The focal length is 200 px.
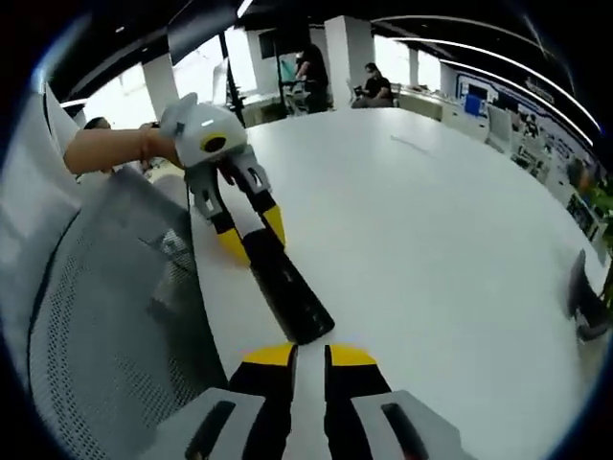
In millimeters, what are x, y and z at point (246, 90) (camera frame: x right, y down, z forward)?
(-1196, -3048, 2973)

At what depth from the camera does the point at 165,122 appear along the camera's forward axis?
0.434ft

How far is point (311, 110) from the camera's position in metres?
2.11

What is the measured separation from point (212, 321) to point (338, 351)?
5.83 inches

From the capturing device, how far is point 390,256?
0.718 ft

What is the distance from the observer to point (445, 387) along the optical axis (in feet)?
0.38

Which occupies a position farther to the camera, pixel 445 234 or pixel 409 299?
pixel 445 234

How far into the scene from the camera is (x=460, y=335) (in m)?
0.14

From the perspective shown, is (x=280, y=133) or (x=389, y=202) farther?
(x=280, y=133)

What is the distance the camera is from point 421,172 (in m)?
0.35

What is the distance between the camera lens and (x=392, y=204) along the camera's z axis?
0.924 feet

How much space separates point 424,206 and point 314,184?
186 millimetres

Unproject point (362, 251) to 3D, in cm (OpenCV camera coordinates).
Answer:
(6.3, 0.7, 22.8)

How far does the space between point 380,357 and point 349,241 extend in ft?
0.46

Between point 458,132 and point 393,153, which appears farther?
point 458,132

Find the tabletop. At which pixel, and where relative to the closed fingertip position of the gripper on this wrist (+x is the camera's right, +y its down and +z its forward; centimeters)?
[441, 240], offset (16.6, -6.3, 9.9)

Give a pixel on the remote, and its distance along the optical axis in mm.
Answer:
(287, 287), 194 mm

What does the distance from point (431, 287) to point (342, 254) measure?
0.357 feet

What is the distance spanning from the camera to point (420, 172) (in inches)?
13.84
